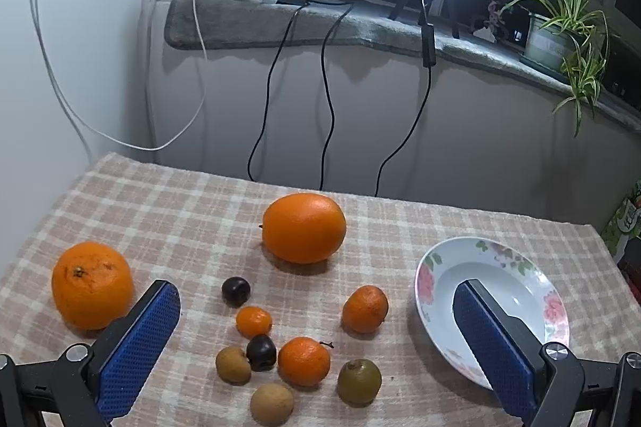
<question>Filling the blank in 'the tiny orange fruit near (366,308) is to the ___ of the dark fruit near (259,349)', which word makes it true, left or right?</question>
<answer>Right.</answer>
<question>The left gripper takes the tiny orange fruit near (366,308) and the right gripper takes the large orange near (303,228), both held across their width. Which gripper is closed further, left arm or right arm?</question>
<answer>Left arm.</answer>
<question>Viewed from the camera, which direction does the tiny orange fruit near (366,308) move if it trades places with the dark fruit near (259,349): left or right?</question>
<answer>Left.</answer>
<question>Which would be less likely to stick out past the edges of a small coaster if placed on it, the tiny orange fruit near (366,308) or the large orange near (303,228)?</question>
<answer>The tiny orange fruit.</answer>
